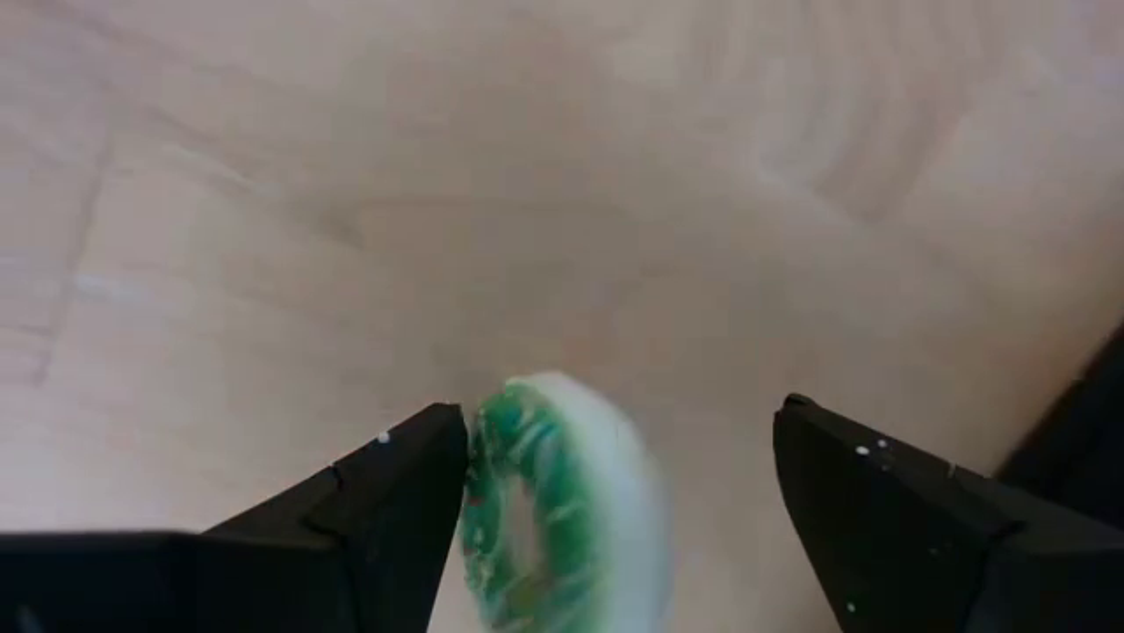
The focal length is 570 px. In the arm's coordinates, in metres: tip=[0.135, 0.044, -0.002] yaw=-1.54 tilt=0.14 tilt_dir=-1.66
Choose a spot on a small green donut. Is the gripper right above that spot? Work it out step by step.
Small green donut: pixel (548, 507)
Spot straight below the gripper: (616, 408)
Gap right in the image ~ -0.015 m
Gap up in the image ~ -0.007 m
Image right, in the arm's axes = (cos(yaw), sin(yaw)) = (cos(-1.54), sin(-1.54)) = (0.031, -1.000)
Image up, in the arm's axes = (-sin(yaw), cos(yaw)) = (1.000, 0.031)
Move = gap right * image right + gap up * image up = -0.015 * (0.031, -1.000) + (-0.007) * (1.000, 0.031) = (-0.007, 0.015) m
New position = tip + move = (0.135, 0.044) + (-0.007, 0.015) = (0.128, 0.059) m
Length of the move = sqrt((-0.007)**2 + 0.015**2) = 0.017 m
Lined up (within 0.02 m)? 0.017 < 0.02, so yes
